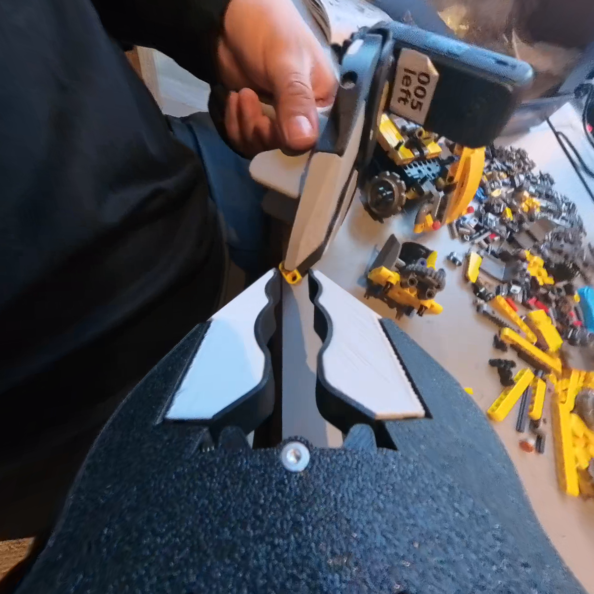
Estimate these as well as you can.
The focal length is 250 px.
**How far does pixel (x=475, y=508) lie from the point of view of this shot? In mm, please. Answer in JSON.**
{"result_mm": 45}

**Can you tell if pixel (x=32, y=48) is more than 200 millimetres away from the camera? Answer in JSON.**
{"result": false}

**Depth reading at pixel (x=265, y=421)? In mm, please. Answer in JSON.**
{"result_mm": 163}

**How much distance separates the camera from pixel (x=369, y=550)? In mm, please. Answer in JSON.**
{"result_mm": 40}

